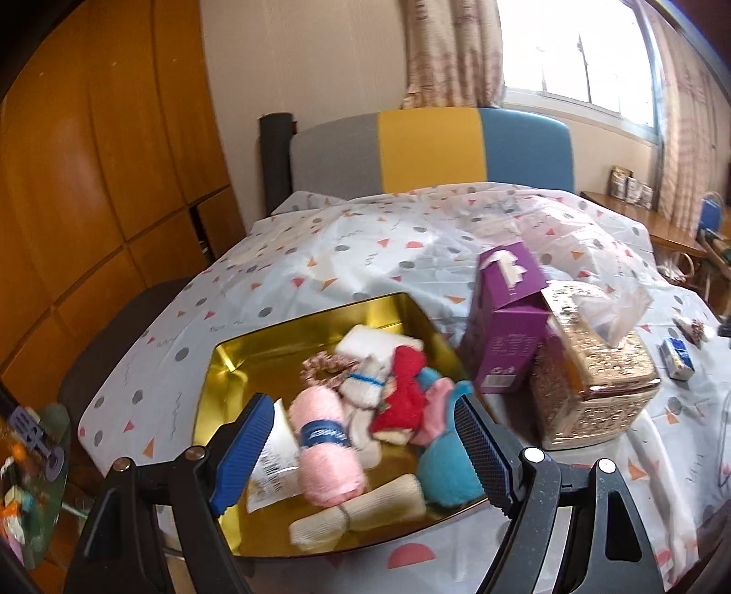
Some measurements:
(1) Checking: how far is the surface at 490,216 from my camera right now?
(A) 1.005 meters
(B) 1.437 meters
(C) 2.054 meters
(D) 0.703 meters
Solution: (D) 0.703 meters
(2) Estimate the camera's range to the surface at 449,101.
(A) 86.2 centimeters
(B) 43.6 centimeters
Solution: (A) 86.2 centimeters
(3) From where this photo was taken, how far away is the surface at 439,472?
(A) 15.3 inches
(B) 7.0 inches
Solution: (B) 7.0 inches
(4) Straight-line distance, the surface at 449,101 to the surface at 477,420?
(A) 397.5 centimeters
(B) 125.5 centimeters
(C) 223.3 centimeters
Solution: (B) 125.5 centimeters
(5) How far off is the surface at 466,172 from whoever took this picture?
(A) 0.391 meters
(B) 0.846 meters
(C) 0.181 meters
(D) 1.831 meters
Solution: (B) 0.846 meters
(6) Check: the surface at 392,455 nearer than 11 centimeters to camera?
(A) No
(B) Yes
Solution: (A) No
